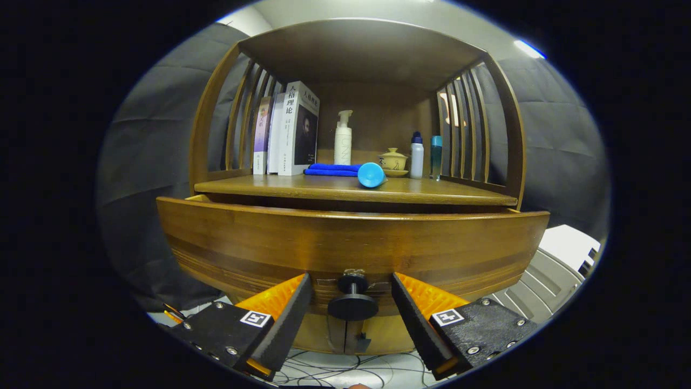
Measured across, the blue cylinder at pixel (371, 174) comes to 31 millimetres.
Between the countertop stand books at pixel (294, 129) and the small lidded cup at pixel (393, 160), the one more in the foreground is the countertop stand books.
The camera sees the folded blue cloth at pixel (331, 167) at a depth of 386 millimetres.
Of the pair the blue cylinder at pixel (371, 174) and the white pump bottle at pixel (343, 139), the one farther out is the white pump bottle.
